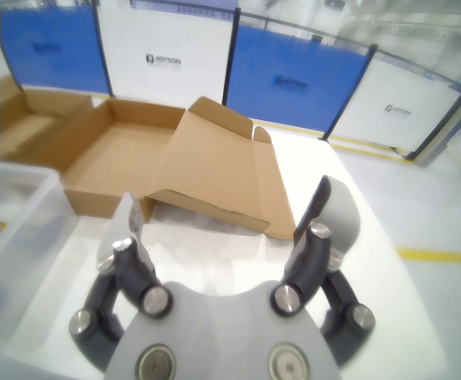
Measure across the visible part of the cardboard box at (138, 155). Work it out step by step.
Actual size ≈ 48.9 cm
Endpoints: (45, 144), (279, 172)
Size in pixels = √((279 - 45)² + (172 - 144)²) = 236 px
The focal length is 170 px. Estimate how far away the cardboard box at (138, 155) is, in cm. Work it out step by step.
Distance = focal length × actual size / size in pixels = 170 × 48.9 / 236 = 35.2 cm
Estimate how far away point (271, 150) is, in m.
0.506
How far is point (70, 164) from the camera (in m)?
0.352
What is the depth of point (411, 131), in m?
2.394
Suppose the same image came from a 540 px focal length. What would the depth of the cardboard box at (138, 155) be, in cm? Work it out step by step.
Distance = focal length × actual size / size in pixels = 540 × 48.9 / 236 = 111.9 cm
